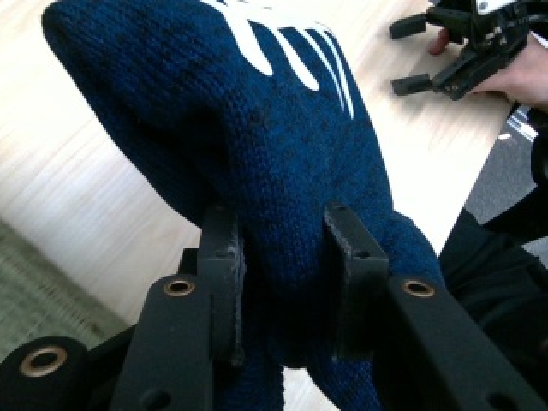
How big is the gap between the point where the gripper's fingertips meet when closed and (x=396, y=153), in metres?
0.36

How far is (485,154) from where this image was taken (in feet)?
1.55

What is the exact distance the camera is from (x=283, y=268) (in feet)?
0.29

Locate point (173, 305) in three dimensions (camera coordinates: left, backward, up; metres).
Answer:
(0.018, -0.064, -0.018)

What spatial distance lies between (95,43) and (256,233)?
0.05m

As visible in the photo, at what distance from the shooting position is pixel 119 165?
1.131 ft

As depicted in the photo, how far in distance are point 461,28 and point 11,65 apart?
0.48 m

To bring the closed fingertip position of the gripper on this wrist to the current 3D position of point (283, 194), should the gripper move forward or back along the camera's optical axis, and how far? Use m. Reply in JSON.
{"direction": "back", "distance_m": 0.028}

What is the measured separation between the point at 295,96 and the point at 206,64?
0.03 meters

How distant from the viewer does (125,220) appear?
1.095 feet

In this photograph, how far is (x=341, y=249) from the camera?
0.267 ft

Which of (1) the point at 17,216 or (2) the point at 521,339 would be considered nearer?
(1) the point at 17,216

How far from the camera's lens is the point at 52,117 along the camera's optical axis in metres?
0.34

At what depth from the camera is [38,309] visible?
11.44 inches

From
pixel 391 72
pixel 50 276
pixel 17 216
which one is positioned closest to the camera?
pixel 50 276

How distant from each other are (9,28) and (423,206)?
47.5 cm

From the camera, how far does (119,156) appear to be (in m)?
0.35

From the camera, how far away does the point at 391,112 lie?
451mm

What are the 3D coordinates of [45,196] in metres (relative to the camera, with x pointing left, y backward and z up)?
(0.207, -0.320, 0.008)

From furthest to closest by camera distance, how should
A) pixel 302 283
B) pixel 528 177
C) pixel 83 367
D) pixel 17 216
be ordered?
pixel 528 177 > pixel 17 216 > pixel 302 283 > pixel 83 367

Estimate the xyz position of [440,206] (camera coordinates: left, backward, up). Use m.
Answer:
(-0.186, -0.433, -0.001)

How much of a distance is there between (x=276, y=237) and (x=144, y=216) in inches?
11.00

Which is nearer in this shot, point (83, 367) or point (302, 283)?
point (83, 367)

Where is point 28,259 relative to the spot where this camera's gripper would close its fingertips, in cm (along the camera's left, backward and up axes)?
(17.1, -13.0, -3.0)

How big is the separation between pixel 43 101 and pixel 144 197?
5.41 inches

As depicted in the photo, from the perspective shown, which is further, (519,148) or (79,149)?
(519,148)

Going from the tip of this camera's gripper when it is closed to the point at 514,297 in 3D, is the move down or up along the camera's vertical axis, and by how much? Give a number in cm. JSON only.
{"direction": "down", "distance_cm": 10.8}
